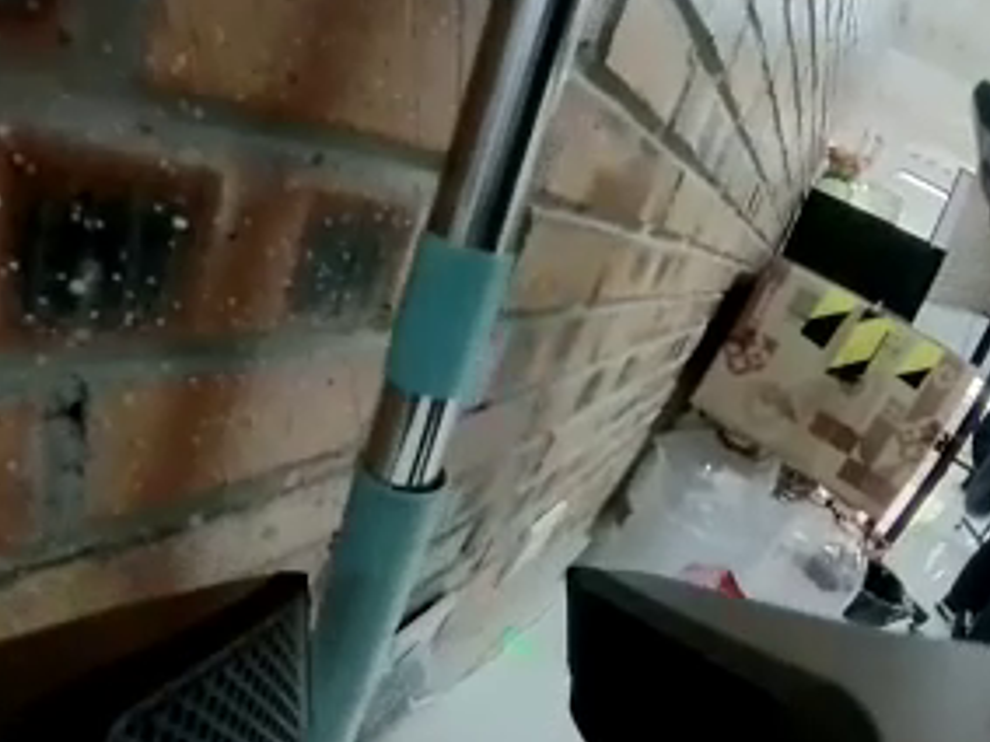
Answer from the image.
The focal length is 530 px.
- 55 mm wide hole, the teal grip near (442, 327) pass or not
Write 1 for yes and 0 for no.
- 1
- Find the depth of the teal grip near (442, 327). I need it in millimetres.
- 130 mm
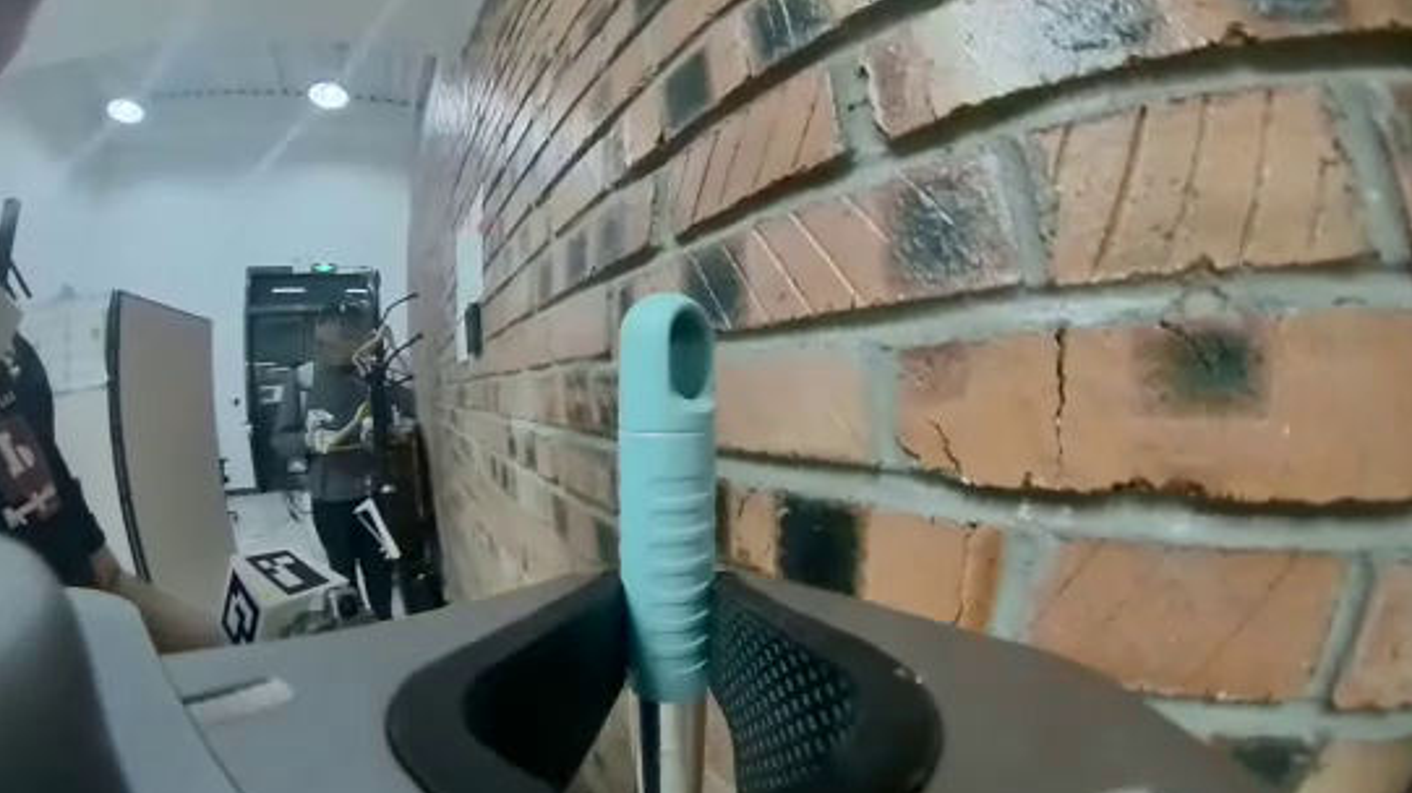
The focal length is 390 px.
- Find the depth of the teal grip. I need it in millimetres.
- 95 mm
